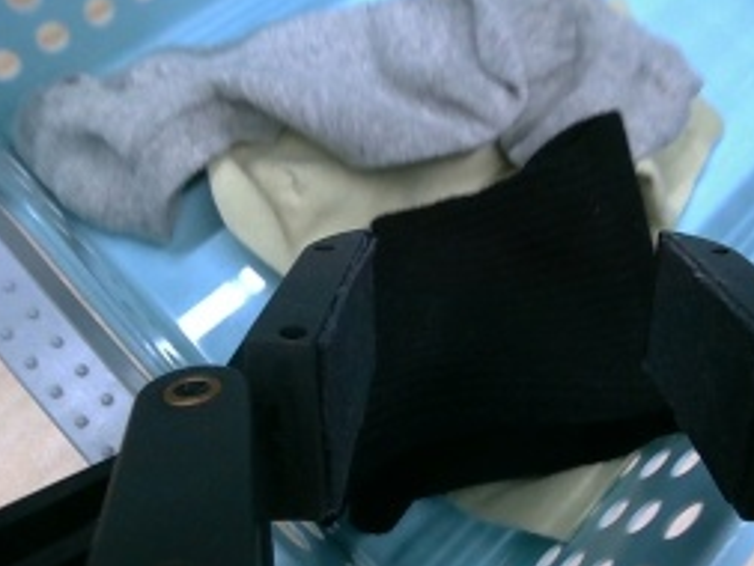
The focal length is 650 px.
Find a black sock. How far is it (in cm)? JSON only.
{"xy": [540, 195], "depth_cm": 16.9}
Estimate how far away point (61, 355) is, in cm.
9.6
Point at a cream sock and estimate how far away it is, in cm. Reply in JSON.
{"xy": [287, 195], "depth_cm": 18.8}
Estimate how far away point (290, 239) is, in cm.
18.5
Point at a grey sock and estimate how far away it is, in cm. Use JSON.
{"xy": [359, 75], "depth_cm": 20.0}
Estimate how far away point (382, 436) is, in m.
0.147
